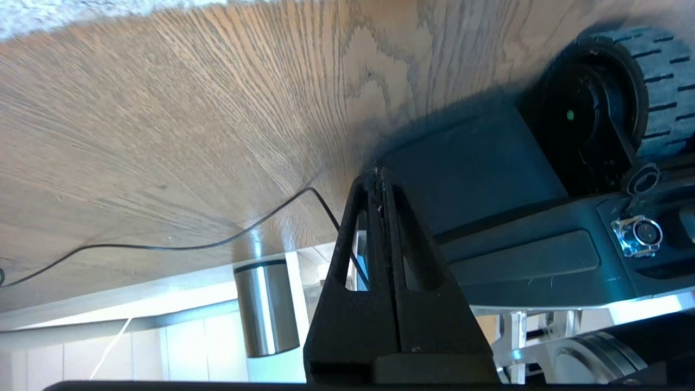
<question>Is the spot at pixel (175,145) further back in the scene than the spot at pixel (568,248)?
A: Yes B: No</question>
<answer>A</answer>
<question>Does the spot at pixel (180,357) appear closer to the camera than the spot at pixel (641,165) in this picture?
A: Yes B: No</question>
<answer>B</answer>
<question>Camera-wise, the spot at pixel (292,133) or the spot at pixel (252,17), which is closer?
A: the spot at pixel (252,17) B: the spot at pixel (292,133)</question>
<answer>A</answer>
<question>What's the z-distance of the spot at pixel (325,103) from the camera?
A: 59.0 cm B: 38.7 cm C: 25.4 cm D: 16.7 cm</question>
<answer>B</answer>
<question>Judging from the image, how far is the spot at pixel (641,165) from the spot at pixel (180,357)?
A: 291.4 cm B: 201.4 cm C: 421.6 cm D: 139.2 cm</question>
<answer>A</answer>
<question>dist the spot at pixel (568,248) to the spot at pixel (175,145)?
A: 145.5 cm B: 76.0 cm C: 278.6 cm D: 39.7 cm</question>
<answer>D</answer>
